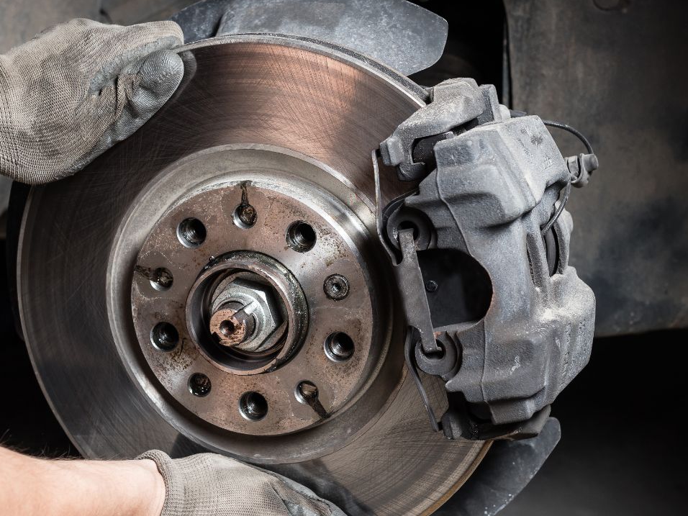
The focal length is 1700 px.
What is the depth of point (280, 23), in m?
0.999
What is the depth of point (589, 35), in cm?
116.8
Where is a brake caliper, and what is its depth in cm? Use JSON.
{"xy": [489, 260], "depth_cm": 89.0}
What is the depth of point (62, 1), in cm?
124.5
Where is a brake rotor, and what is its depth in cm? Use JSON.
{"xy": [241, 284], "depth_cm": 97.6}
